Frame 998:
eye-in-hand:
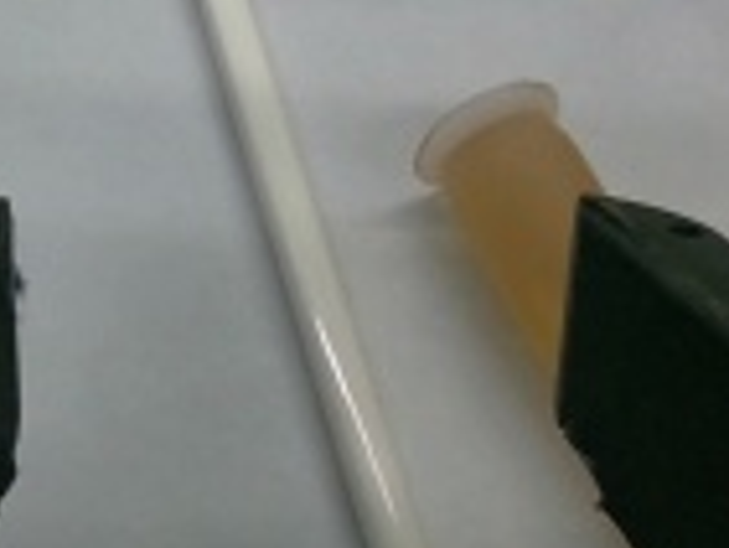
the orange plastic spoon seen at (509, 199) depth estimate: 14.6 centimetres
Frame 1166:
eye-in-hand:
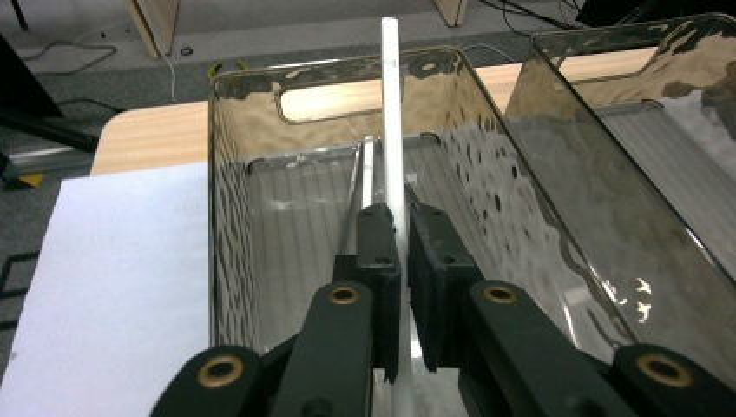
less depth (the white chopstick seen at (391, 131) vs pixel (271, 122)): the white chopstick seen at (391, 131)
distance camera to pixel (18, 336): 21.0 centimetres
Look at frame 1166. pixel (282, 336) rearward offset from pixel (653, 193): 3.1 centimetres
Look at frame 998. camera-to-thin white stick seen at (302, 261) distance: 15.0 centimetres
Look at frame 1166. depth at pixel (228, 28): 162.8 centimetres
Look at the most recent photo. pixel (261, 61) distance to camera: 149.3 centimetres
